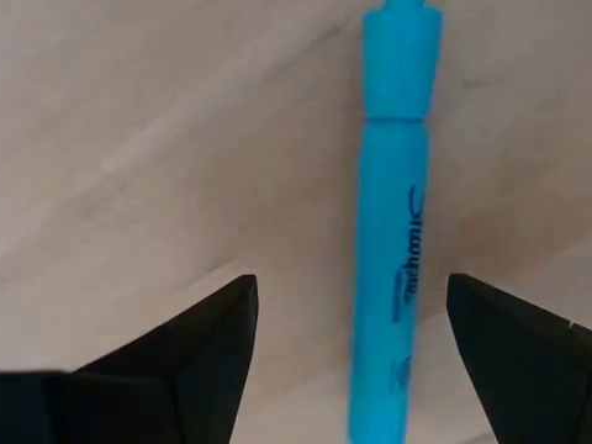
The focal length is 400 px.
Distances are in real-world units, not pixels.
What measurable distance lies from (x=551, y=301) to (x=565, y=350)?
0.064 meters

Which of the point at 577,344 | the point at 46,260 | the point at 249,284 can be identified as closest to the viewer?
the point at 577,344

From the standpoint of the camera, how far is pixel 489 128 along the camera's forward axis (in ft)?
0.351

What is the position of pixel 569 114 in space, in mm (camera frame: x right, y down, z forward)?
(74, -29, 103)

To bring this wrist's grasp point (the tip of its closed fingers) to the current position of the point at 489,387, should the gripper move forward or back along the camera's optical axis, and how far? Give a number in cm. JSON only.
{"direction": "back", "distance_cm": 2.5}

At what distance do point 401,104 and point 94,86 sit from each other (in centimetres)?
9.0

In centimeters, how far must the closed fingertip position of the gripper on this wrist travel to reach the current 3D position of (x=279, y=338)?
3.8

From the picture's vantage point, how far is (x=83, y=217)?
0.133m

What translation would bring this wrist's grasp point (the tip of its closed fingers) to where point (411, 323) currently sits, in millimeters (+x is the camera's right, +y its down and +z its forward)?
(15, 8, 1)

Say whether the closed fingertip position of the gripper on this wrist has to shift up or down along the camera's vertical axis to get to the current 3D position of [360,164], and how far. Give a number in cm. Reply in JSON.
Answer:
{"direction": "up", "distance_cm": 3.5}

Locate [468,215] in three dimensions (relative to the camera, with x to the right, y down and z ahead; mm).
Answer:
(50, -2, 113)

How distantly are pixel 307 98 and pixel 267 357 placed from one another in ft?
0.278

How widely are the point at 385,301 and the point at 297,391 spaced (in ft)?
0.174

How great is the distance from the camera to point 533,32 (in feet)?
0.326

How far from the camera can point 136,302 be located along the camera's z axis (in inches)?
5.44

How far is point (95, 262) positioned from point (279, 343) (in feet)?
0.220

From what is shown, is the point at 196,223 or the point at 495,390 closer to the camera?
the point at 495,390

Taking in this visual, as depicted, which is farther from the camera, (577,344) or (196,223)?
(196,223)

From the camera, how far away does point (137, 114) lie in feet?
0.400

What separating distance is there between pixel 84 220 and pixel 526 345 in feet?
0.426

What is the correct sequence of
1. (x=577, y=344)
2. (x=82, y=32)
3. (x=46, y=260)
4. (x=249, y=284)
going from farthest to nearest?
1. (x=46, y=260)
2. (x=82, y=32)
3. (x=249, y=284)
4. (x=577, y=344)

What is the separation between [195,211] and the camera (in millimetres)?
127

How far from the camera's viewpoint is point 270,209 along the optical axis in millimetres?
123

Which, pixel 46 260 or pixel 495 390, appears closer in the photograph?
pixel 495 390

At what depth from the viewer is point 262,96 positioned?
0.115m

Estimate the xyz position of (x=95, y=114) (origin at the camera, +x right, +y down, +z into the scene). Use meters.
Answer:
(-0.060, -0.033, 0.124)

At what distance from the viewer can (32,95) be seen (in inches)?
4.96
